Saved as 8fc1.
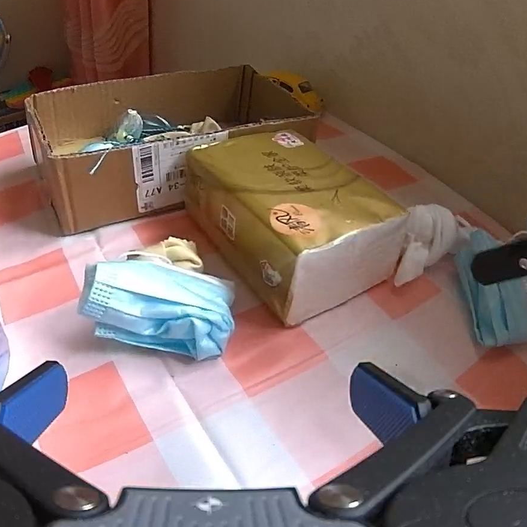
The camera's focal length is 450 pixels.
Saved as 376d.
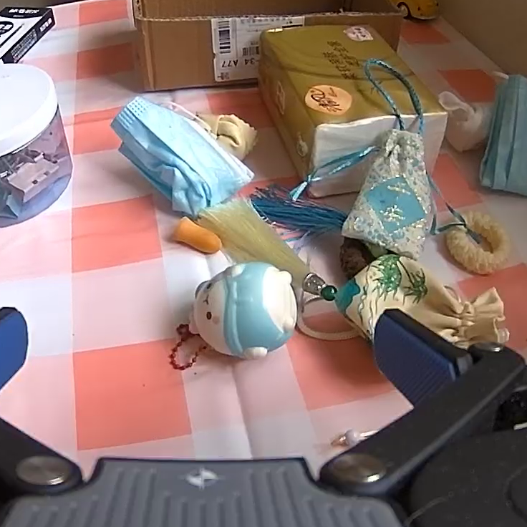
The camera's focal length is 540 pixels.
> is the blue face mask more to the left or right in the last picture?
Left
